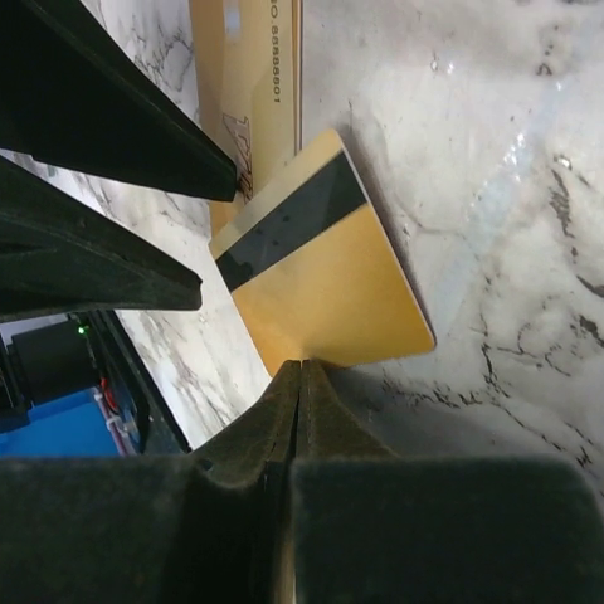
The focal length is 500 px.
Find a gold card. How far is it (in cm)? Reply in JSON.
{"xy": [305, 258], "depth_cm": 13.2}
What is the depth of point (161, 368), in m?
0.30
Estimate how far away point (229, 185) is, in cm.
15.0
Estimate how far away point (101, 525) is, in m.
0.03
